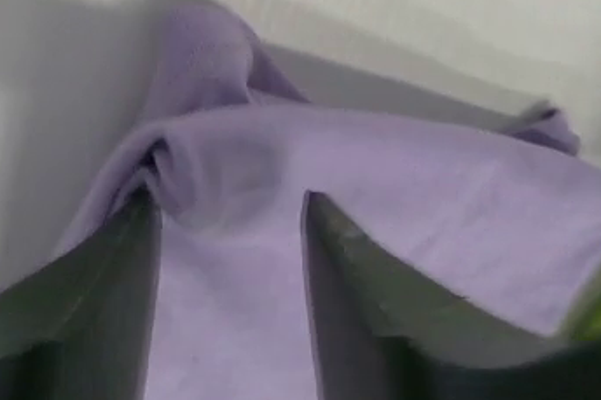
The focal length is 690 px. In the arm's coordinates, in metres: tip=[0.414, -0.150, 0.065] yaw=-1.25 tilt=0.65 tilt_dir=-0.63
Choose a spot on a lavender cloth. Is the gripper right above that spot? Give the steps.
Lavender cloth: pixel (373, 205)
Spot straight below the gripper: (155, 146)
Error right in the image ≈ 0.068 m
Error up in the image ≈ -0.039 m
Image right, in the arm's axes = (cos(yaw), sin(yaw)) = (cos(-1.25), sin(-1.25)) = (0.315, -0.949)
Image up, in the arm's axes = (-sin(yaw), cos(yaw)) = (0.949, 0.315)
Move = error right × image right + error up × image up = 0.068 × (0.315, -0.949) + (-0.039) × (0.949, 0.315) = (-0.016, -0.077) m
Goal = tip + move = (0.414, -0.150) + (-0.016, -0.077) = (0.398, -0.227) m
Length of the move = √((-0.016)² + (-0.077)²) = 0.079 m
Lined up (within 0.02 m)? 0.079 ≥ 0.02, so no
